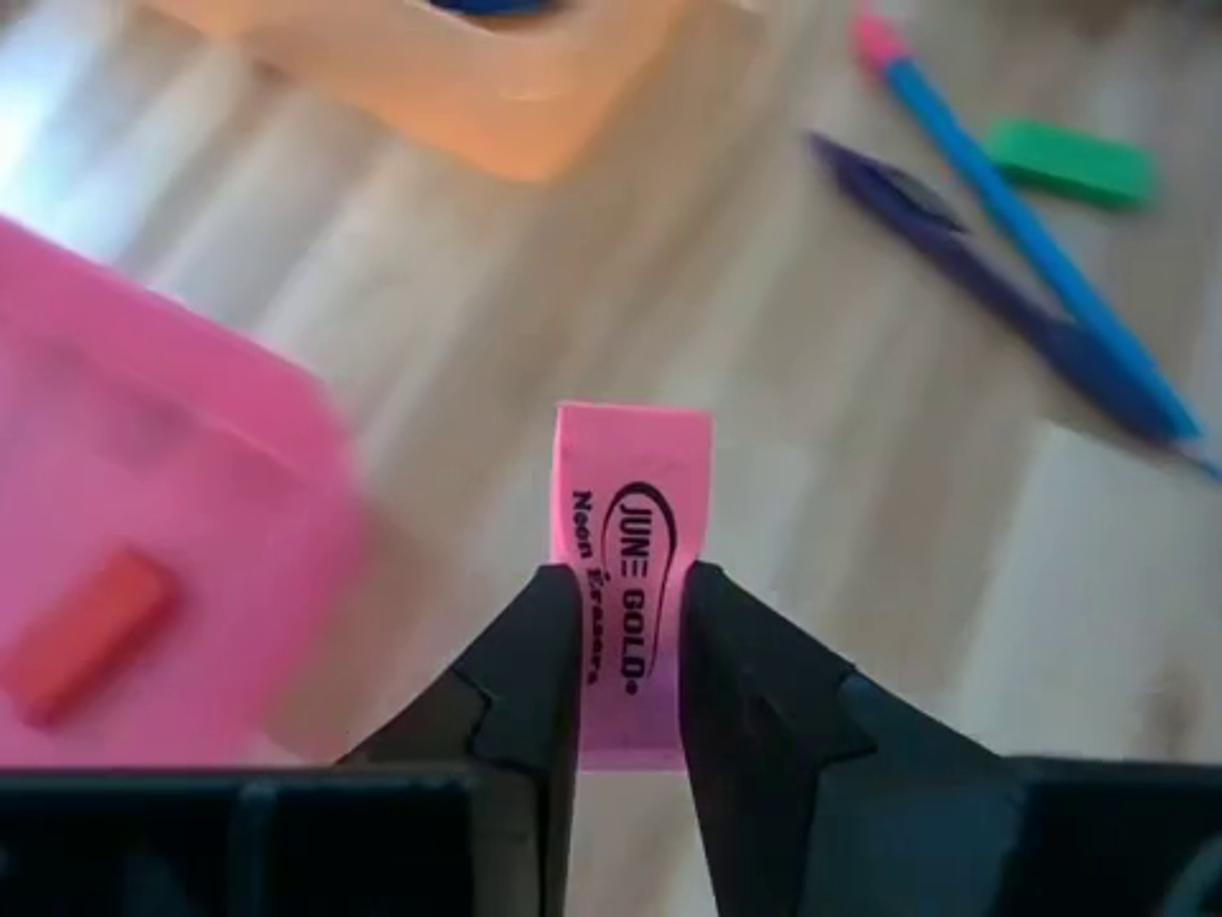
If this photo were converted to a disparity image with closer points shown lighter, which would be lighter, the red eraser @ (87, 632) or the pink eraser @ (632, 497)?

the pink eraser

If the pink eraser @ (632, 497) and the red eraser @ (87, 632) traded places in a tray, with the pink eraser @ (632, 497) moving to where the red eraser @ (87, 632) is, which way in the image would the pink eraser @ (632, 497) move, left or right?

left

To bring the pink eraser @ (632, 497) into the middle of the view after focusing on the red eraser @ (87, 632), should I tell the operator to pan right or left?

right

